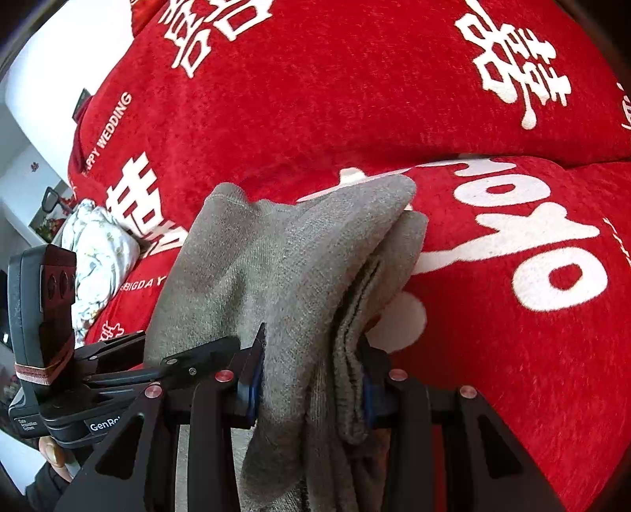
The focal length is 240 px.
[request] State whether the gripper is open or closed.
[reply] Closed on grey fabric
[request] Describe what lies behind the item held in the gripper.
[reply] Behind it is plush red fabric, like bedding or cushions, with white printed designs.
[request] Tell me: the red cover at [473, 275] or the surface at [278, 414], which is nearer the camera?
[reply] The surface at [278, 414]
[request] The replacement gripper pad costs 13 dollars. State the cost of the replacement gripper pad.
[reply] 13 dollars
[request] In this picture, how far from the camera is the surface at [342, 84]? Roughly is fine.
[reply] 233 millimetres
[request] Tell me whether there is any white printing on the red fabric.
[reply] Yes, the red fabric has white characters and lettering printed on it.
